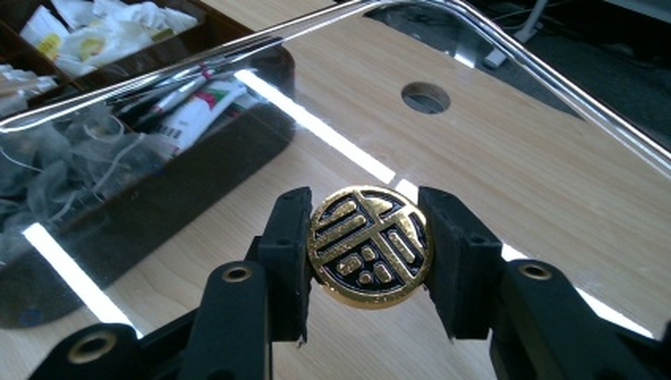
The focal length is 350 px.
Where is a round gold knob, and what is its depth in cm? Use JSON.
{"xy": [369, 239], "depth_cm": 8.9}
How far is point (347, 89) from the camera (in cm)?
34.7
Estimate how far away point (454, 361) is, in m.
0.20
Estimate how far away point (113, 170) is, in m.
0.20
